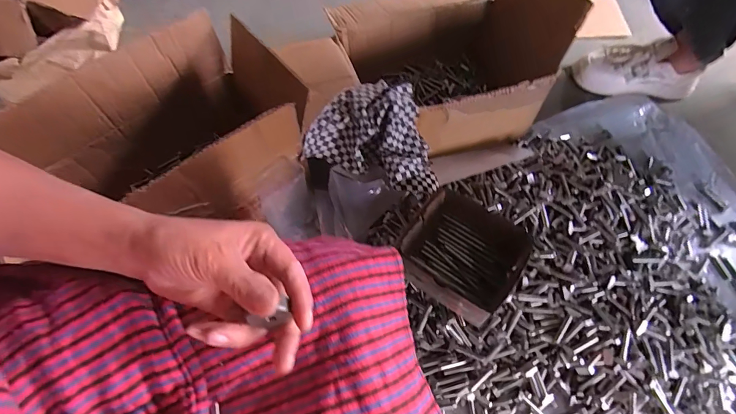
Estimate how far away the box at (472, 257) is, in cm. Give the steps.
Edge pixels: (412, 220), (513, 288)
Actual size ≈ 17.3 cm
Size in pixels = √((513 − 412)² + (288 − 220)²) = 122 px
Focal length ≈ 370 px
Distance from the camera = focal length × actual size / size in pixels = 370 × 17.3 / 122 = 52.5 cm
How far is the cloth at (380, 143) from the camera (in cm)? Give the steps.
Edge pixels: (302, 146), (428, 146)
Actual size ≈ 20.0 cm
Size in pixels = 428 − 302 = 126 px
Distance from the camera = focal length × actual size / size in pixels = 370 × 20.0 / 126 = 58.7 cm
